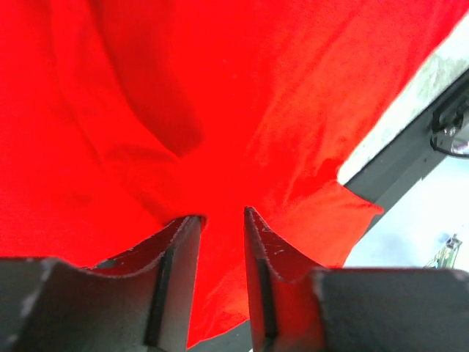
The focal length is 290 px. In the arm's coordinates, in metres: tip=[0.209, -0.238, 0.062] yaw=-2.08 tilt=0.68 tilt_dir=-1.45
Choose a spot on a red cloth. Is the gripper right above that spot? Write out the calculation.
Red cloth: pixel (150, 113)
Spot straight below the gripper: (182, 173)
Gap right in the image ~ -0.017 m
Gap up in the image ~ 0.042 m
Image right, in the arm's axes = (cos(yaw), sin(yaw)) = (cos(-2.08), sin(-2.08)) = (-0.487, -0.873)
Image up, in the arm's axes = (-sin(yaw), cos(yaw)) = (0.873, -0.487)
Move = gap right * image right + gap up * image up = -0.017 * (-0.487, -0.873) + 0.042 * (0.873, -0.487) = (0.045, -0.006) m
New position = tip + move = (0.209, -0.238) + (0.045, -0.006) = (0.254, -0.244) m
Distance to move = sqrt(0.045**2 + (-0.006)**2) = 0.045 m
Lined up (within 0.02 m)? 0.045 >= 0.02, so no
